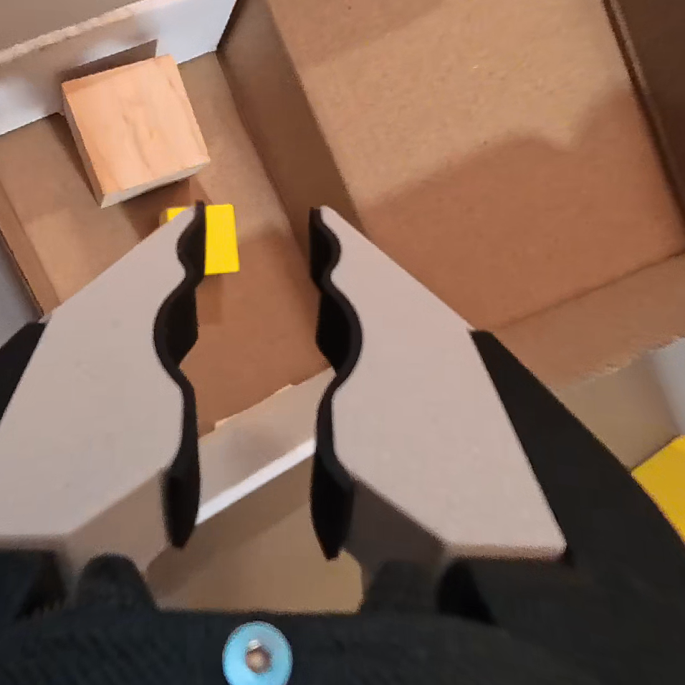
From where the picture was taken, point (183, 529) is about 78 mm away.
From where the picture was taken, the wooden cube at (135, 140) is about 176 mm away.
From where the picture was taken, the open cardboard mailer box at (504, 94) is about 196 mm away.
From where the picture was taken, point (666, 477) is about 324 mm away.
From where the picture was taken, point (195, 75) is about 215 mm away.
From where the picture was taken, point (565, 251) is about 213 mm away.
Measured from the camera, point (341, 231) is 119 mm away.
